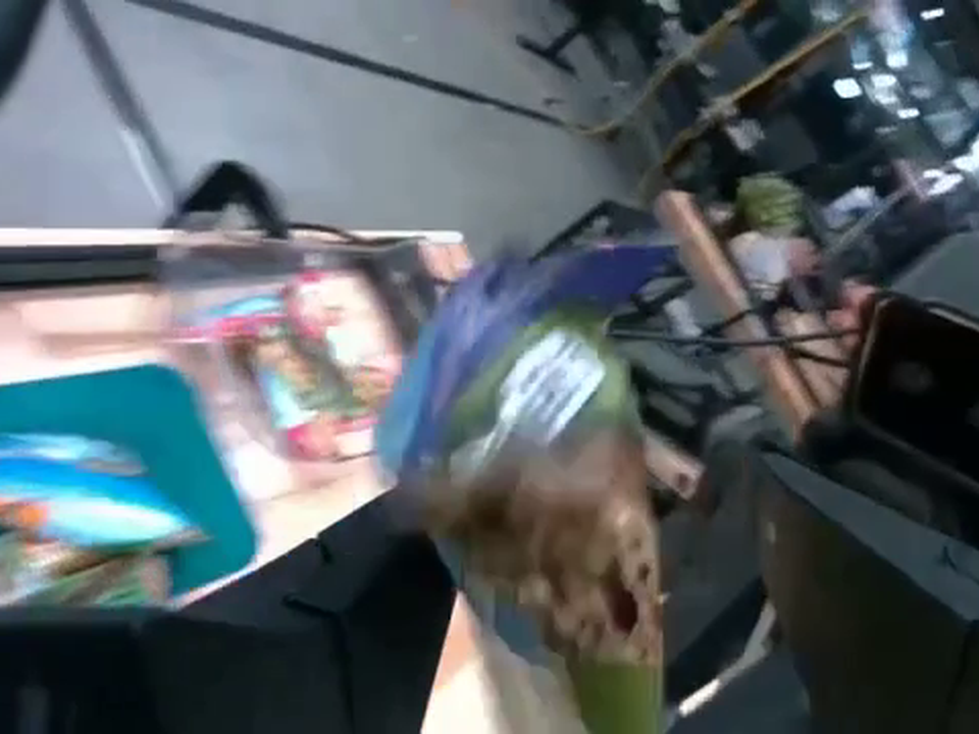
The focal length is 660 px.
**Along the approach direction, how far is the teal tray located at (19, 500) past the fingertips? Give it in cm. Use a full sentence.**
Along the tool axis, the teal tray located at (19, 500) sits beyond the tool tip by 16.7 cm.

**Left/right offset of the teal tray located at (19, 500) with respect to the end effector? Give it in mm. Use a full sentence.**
With respect to the gripper tips, the lateral displacement of the teal tray located at (19, 500) is 259 mm to the left.

